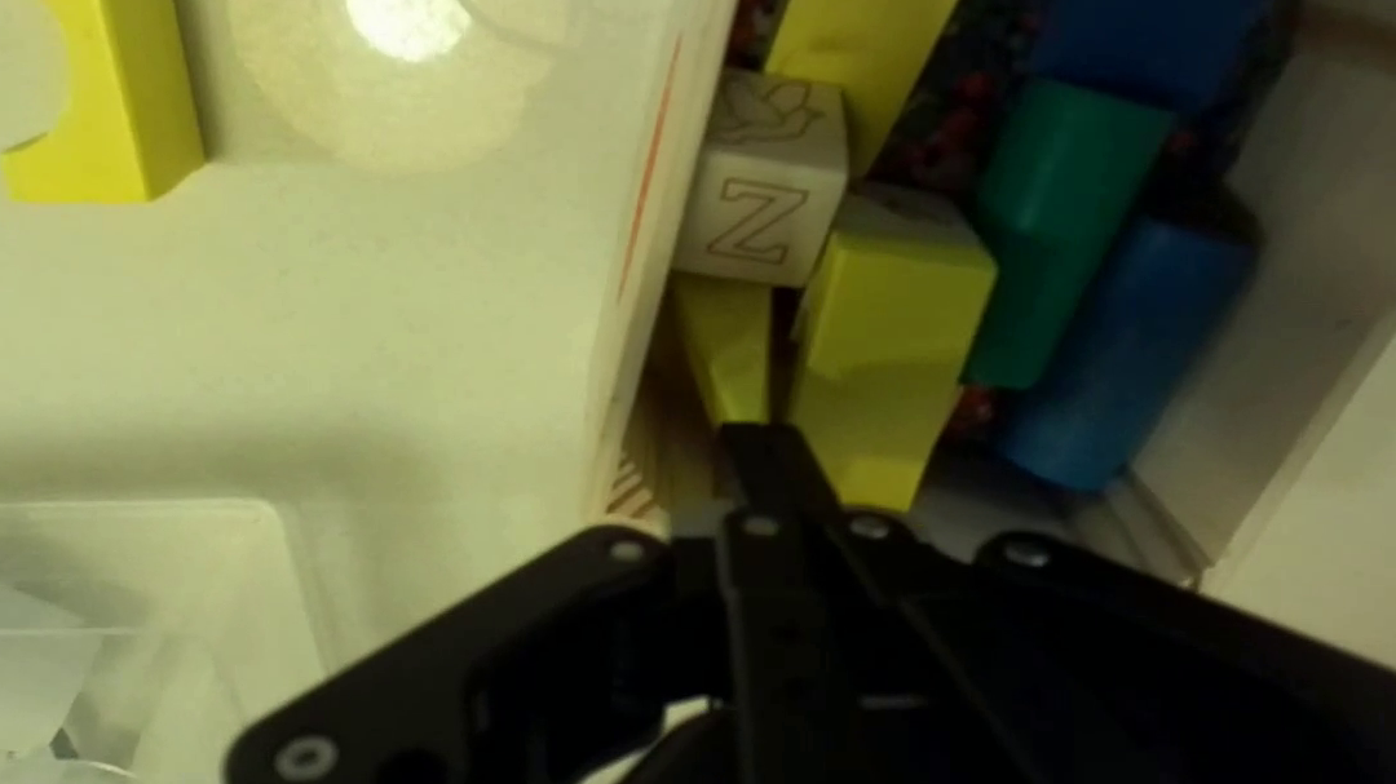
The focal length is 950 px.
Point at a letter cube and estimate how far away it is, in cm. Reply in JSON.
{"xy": [761, 202], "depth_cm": 16.7}
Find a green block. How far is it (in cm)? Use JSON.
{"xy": [1061, 229], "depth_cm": 18.3}
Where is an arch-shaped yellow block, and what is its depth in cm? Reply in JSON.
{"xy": [120, 69], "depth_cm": 18.1}
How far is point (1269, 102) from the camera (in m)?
0.196
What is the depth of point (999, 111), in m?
0.192
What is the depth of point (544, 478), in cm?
25.8
